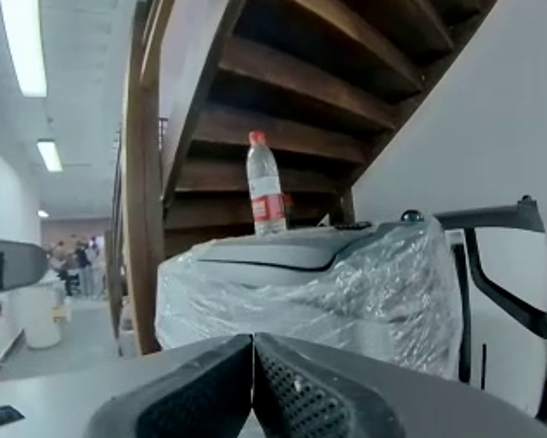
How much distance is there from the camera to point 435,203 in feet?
4.277

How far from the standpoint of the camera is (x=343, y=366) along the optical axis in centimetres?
8.2

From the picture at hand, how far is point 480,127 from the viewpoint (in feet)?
3.530

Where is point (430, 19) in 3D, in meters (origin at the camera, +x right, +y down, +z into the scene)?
(0.678, -0.821, 0.853)

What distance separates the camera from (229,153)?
109.3cm

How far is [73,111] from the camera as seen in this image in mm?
2053

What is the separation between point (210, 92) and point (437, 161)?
46.38 inches

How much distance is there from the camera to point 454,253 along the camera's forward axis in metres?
0.832

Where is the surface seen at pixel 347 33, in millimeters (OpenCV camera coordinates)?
(265, -633, 775)

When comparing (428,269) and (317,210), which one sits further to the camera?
(317,210)

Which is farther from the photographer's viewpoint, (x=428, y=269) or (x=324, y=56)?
(x=324, y=56)

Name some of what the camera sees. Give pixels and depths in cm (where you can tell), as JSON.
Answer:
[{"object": "water bottle", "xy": [265, 184]}, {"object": "washing machine", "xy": [345, 277], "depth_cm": 31.0}]

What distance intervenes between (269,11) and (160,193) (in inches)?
30.41

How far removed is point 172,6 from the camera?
0.755 m

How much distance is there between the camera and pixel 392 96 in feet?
4.186

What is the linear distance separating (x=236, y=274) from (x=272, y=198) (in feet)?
0.565

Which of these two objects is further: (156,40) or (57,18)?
(57,18)

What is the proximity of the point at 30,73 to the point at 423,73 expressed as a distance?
230.1 cm
